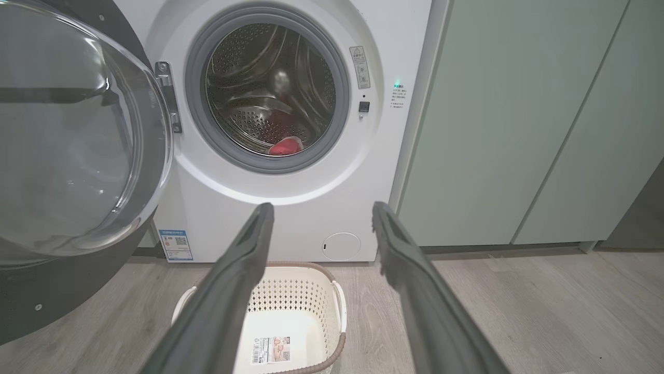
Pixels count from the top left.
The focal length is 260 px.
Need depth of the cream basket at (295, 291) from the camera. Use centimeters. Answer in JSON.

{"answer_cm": 62.4}

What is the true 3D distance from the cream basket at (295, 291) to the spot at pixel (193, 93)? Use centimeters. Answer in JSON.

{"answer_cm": 50.6}

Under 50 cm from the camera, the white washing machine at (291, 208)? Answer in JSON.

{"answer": false}

